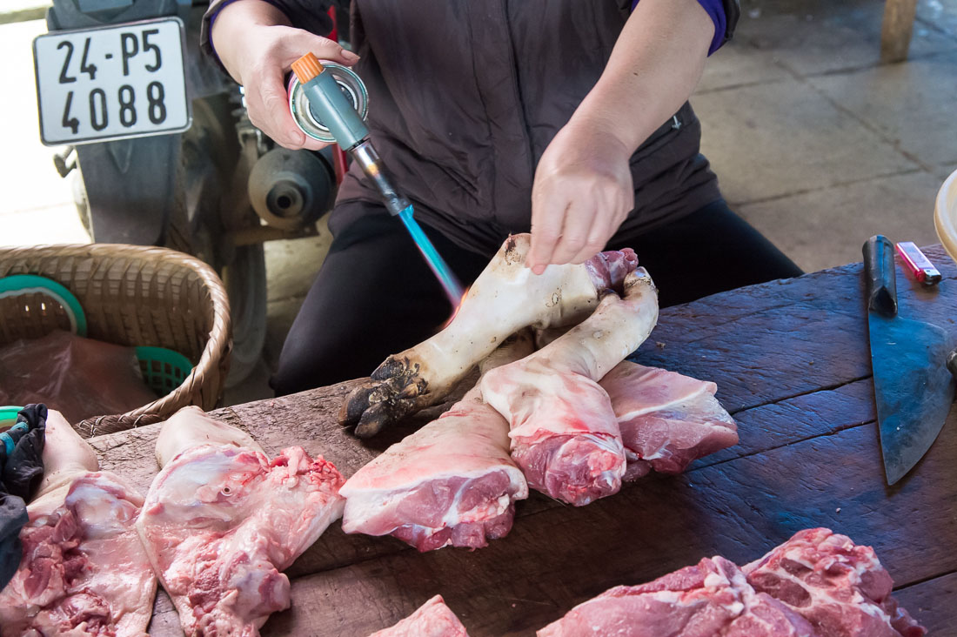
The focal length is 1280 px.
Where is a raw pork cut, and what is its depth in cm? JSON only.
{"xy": [484, 329], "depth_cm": 120.1}
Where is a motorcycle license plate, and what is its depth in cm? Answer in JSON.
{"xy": [112, 83], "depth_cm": 158.0}
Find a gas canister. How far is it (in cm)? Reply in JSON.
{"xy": [314, 116], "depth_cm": 122.2}
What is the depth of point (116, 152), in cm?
169.0
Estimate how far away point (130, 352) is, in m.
1.593
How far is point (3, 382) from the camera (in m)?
1.526
